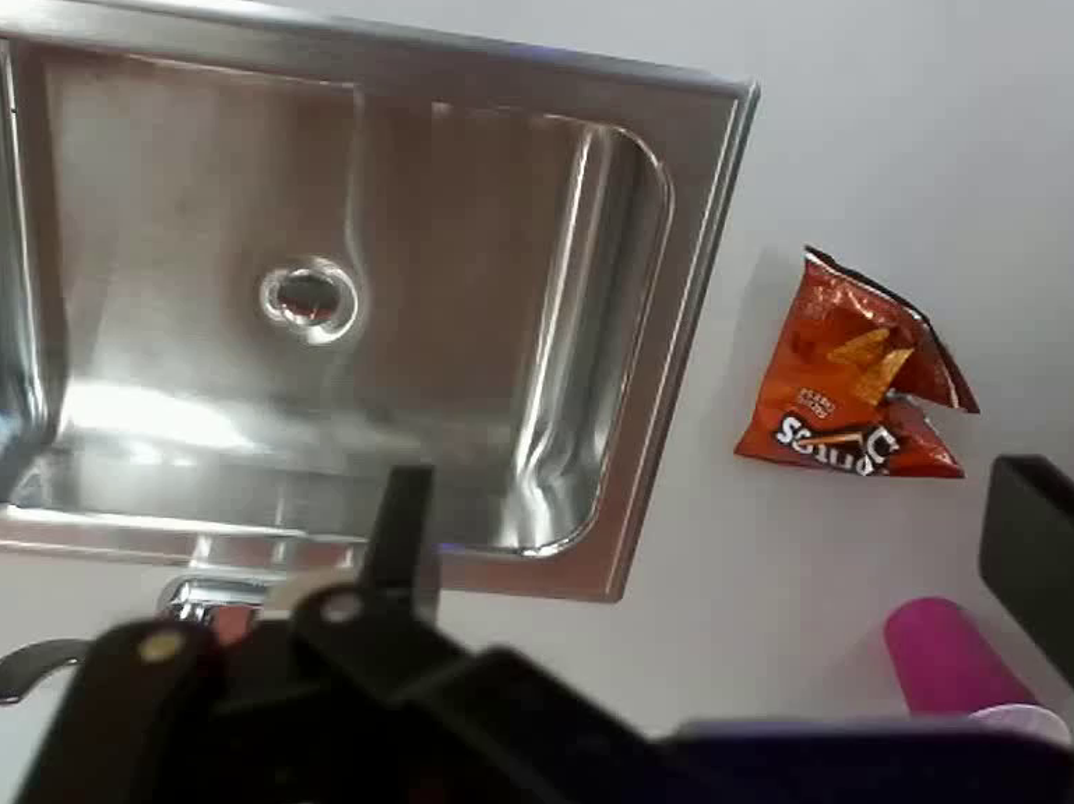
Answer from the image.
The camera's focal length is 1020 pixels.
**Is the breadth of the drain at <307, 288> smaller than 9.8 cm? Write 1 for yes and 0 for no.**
1

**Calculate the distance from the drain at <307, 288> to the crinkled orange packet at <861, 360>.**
Straight line: 36.2 cm.

